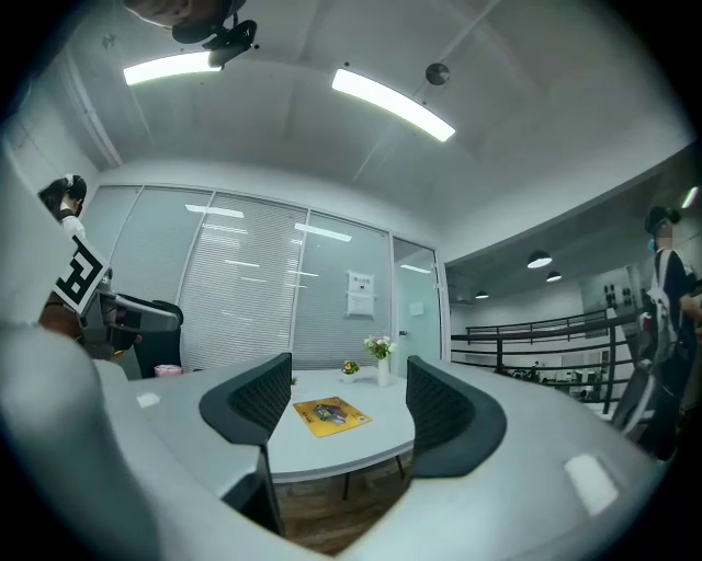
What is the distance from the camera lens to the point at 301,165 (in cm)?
184.1

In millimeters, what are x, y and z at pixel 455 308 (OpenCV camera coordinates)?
(3917, 1167, 5445)

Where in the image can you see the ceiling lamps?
[389,104]

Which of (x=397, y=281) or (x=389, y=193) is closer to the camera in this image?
(x=397, y=281)

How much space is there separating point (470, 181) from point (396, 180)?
1166 millimetres

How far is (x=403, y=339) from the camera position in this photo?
1.919 m

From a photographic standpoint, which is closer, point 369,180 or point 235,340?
point 235,340

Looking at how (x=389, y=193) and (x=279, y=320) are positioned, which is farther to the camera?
(x=389, y=193)

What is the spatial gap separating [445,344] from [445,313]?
44.0 centimetres

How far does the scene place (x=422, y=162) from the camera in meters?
2.021

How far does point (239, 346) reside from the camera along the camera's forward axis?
1188mm

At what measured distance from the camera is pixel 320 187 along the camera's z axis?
187.9 centimetres

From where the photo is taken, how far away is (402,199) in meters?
2.400

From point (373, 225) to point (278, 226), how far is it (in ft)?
3.678

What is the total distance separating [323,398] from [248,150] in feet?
8.648

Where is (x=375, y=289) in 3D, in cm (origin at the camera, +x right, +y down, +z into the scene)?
(29.4, 14.5, 183.1)

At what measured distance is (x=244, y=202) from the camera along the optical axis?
1488 millimetres

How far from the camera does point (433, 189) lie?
244.6 centimetres
